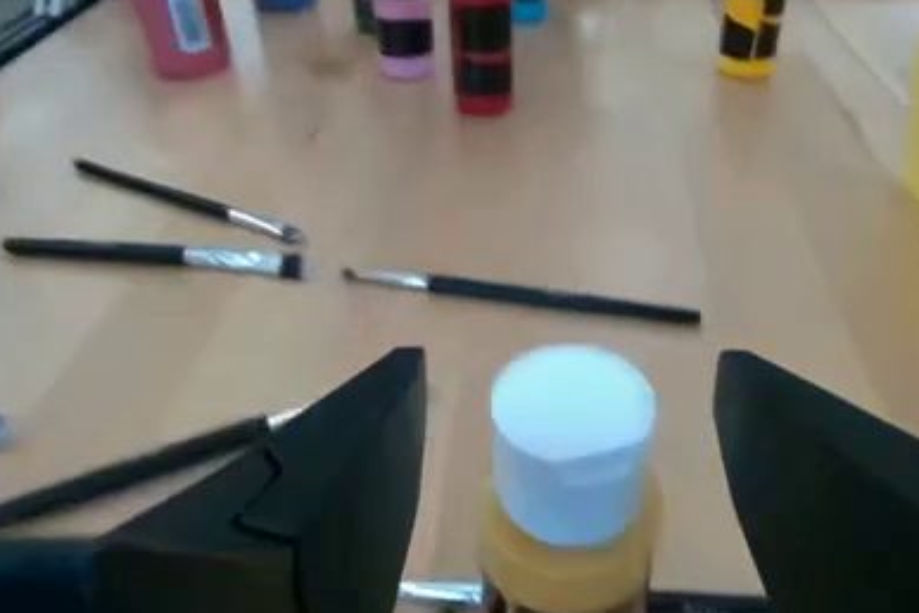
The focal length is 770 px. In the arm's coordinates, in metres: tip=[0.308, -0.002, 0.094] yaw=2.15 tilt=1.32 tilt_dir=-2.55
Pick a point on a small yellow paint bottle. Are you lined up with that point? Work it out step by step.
Small yellow paint bottle: pixel (568, 507)
Spot straight below the gripper: (578, 460)
Offset right in the image ≈ -0.002 m
Offset up in the image ≈ -0.003 m
Image right, in the arm's axes = (cos(yaw), sin(yaw)) = (cos(2.15), sin(2.15)) = (-0.547, 0.837)
Image up, in the arm's axes = (-sin(yaw), cos(yaw)) = (-0.837, -0.547)
Move = offset right × image right + offset up × image up = -0.002 × (-0.547, 0.837) + (-0.003) × (-0.837, -0.547) = (0.004, 0.000) m
New position = tip + move = (0.308, -0.002) + (0.004, 0.000) = (0.312, -0.002) m
Distance to move = √(0.004² + 0.000²) = 0.004 m
Lined up (within 0.02 m)? 0.004 < 0.02, so yes
